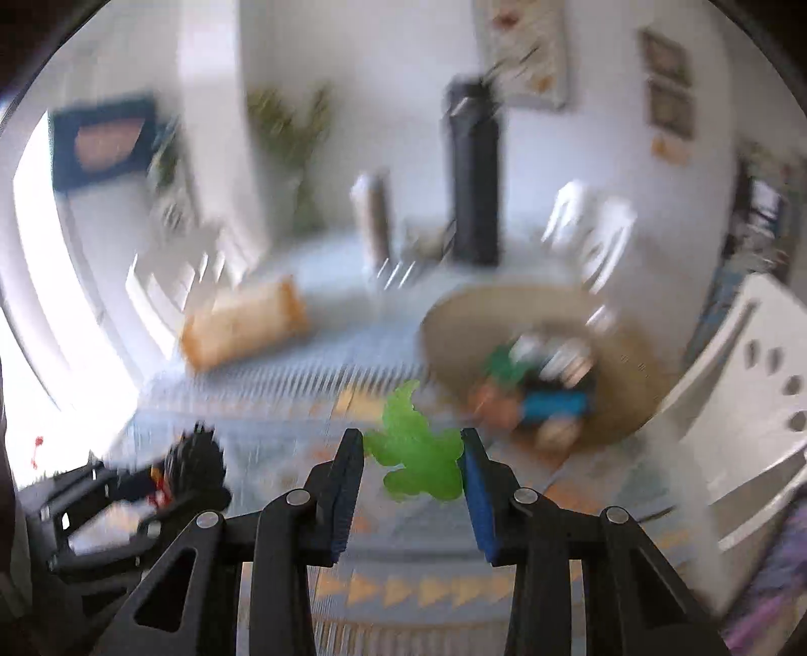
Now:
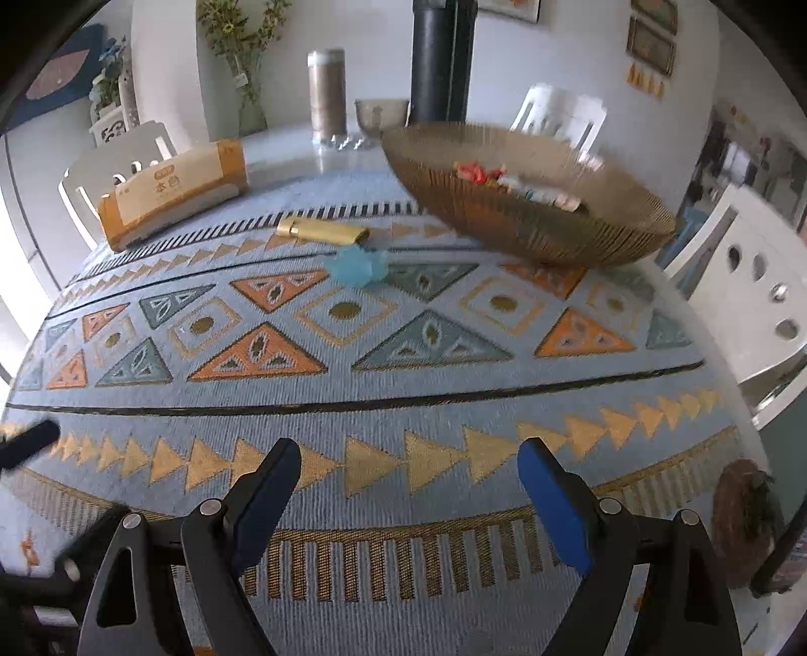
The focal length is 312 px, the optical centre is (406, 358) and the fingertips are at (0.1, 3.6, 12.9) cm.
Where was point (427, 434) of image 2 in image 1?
[436, 576]
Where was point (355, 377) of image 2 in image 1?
[396, 536]
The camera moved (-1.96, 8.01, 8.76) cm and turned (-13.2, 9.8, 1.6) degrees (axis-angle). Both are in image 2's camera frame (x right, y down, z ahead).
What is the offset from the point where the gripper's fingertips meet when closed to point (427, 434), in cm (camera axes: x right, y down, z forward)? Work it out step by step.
In image 1: (436, 576)
Lens distortion: too large to triangulate
Depth by eye ≈ 13.7 cm
Right of the camera = (x − centre x) × depth / focal length = (427 − 406) × 13.7 / 312 = 0.9 cm
Down from the camera = (y − centre y) × depth / focal length = (434 − 358) × 13.7 / 312 = 3.3 cm
From the fingertips = (right, down, depth) − fingertips = (0.9, 3.3, 13.7) − (0.1, 3.6, 12.9) = (0.8, -0.3, 0.8) cm
If I closed now, would that point be between the fingertips? maybe
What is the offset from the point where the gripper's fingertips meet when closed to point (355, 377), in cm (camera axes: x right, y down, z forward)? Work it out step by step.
In image 1: (396, 536)
Lens distortion: too large to triangulate
Depth by eye ≈ 15.5 cm
Right of the camera = (x − centre x) × depth / focal length = (355 − 406) × 15.5 / 312 = -2.5 cm
Down from the camera = (y − centre y) × depth / focal length = (377 − 358) × 15.5 / 312 = 0.9 cm
From the fingertips = (right, down, depth) − fingertips = (-2.5, 0.9, 15.5) − (0.1, 3.6, 12.9) = (-2.6, -2.7, 2.6) cm
If I closed now, would that point be between the fingertips? no
